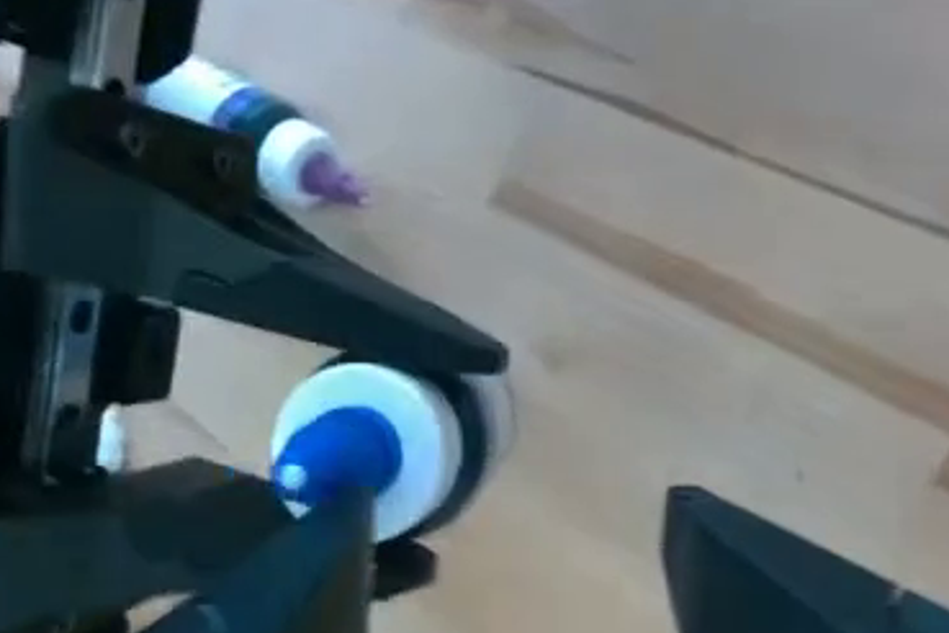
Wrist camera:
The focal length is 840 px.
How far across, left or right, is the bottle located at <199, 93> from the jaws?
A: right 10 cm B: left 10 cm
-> B
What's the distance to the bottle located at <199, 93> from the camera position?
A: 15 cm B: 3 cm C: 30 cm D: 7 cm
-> C
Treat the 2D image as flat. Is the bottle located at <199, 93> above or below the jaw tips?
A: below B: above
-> B
